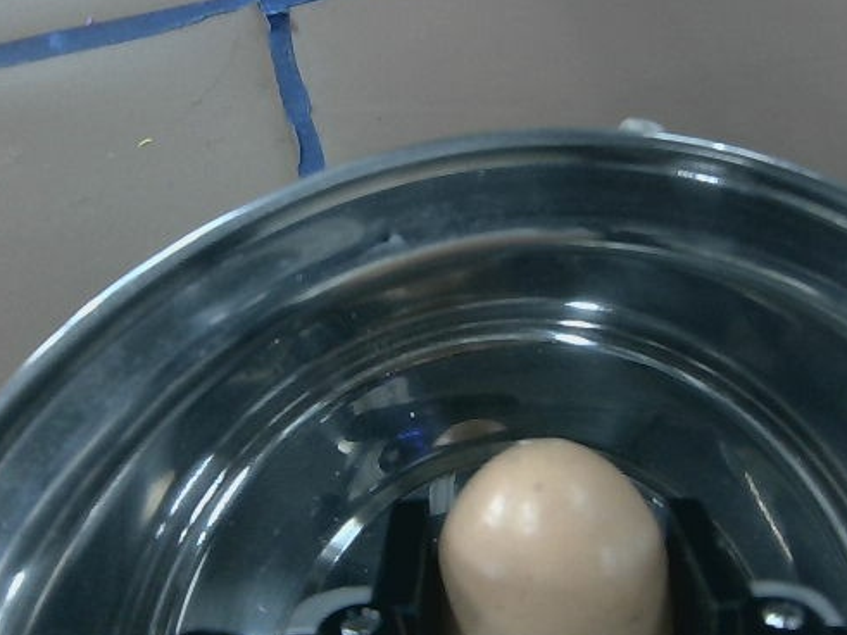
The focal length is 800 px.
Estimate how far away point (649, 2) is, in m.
0.307
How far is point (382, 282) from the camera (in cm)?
16.8
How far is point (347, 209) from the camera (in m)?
0.156
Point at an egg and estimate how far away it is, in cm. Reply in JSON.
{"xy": [552, 546], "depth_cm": 13.3}
